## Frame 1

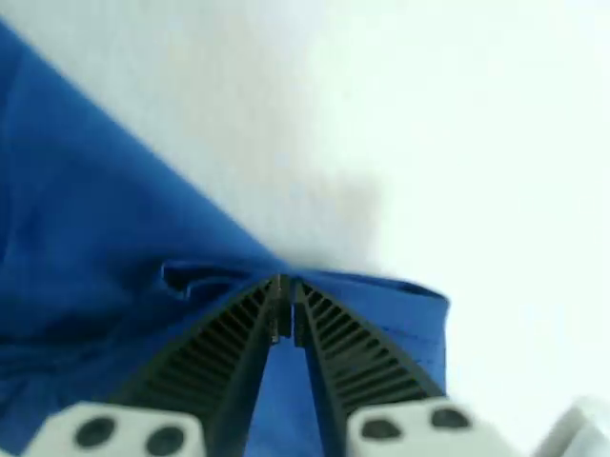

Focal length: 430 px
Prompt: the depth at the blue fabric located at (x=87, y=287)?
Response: 0.139 m

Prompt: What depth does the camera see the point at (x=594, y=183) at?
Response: 0.156 m

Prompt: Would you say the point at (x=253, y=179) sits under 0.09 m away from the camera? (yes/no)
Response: No

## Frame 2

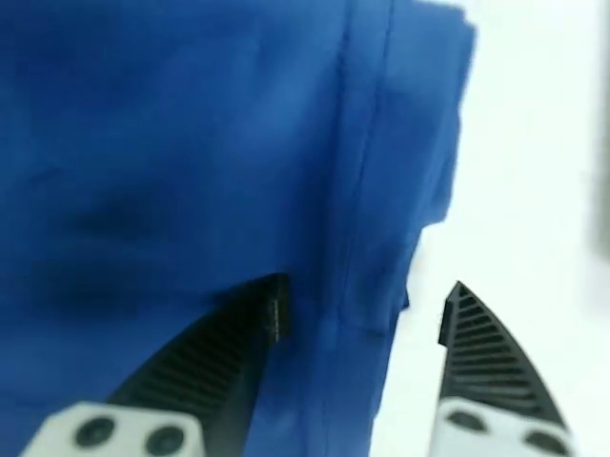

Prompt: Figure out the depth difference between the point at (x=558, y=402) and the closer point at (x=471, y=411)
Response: 0.072 m

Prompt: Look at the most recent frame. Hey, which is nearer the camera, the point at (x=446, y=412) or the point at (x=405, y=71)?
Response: The point at (x=446, y=412)

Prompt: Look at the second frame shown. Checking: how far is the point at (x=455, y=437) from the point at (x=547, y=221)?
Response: 0.075 m

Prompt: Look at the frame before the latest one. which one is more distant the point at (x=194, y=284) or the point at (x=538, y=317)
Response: The point at (x=538, y=317)

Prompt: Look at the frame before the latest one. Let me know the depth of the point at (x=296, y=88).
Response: 0.140 m

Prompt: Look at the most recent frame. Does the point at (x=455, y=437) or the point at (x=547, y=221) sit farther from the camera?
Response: The point at (x=547, y=221)

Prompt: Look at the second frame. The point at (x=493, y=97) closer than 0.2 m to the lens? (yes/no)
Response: Yes

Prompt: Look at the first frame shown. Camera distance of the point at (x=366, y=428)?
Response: 0.075 m

